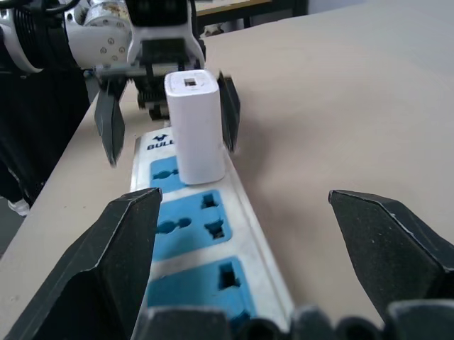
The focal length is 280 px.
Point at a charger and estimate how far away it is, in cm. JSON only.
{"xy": [195, 128], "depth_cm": 13.3}
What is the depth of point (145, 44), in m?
0.20
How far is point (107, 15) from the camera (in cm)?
24.0
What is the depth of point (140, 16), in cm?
18.7
